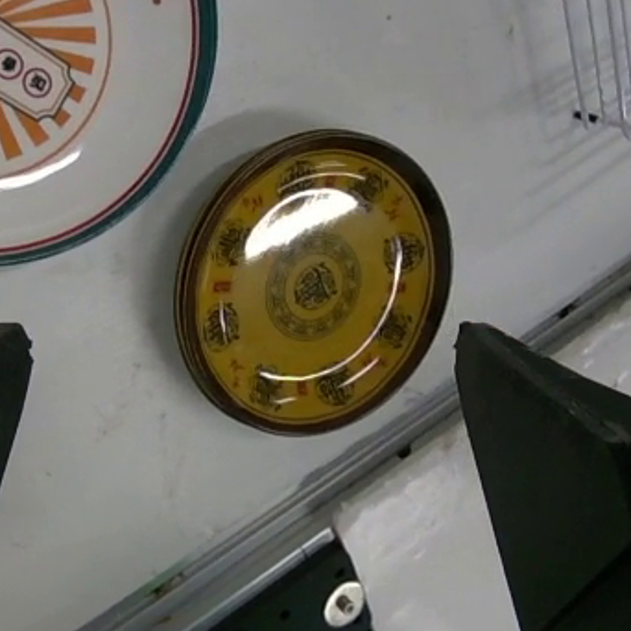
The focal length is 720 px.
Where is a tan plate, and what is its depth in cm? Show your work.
Location: (316, 268)
Edges: (243, 422), (383, 143)
Size in pixels = √((383 − 243)² + (422 − 143)²) = 312 px
Actual size ≈ 15.0 cm
Depth = focal length × actual size / size in pixels = 720 × 15.0 / 312 = 34.6 cm
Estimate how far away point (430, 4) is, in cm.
37.7
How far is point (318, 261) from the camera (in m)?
0.36
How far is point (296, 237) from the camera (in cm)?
34.8
